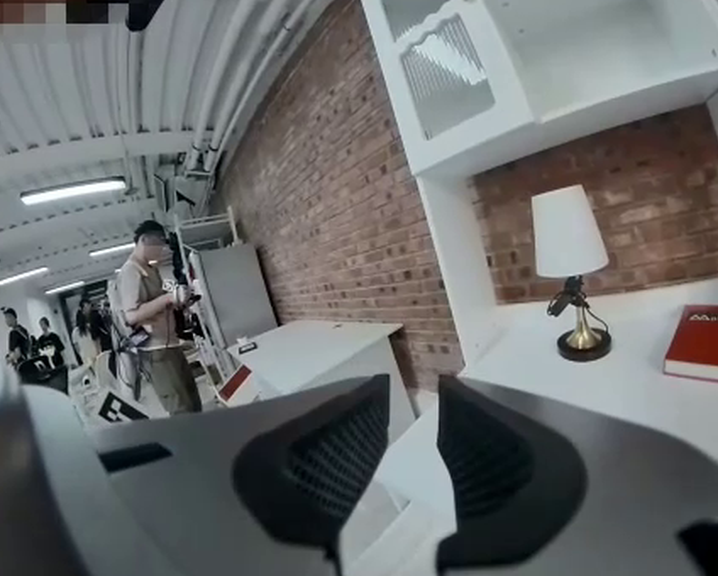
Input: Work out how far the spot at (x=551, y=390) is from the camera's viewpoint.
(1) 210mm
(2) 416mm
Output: 2
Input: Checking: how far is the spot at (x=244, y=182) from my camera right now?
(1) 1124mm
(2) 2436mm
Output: 2
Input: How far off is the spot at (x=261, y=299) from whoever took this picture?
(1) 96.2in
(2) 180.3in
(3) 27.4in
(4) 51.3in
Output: 1
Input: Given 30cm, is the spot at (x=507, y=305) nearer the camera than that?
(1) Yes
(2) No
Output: 2
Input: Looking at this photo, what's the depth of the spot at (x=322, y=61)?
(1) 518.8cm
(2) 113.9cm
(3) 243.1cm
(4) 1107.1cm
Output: 2
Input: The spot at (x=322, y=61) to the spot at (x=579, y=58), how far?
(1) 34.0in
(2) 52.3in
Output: 2
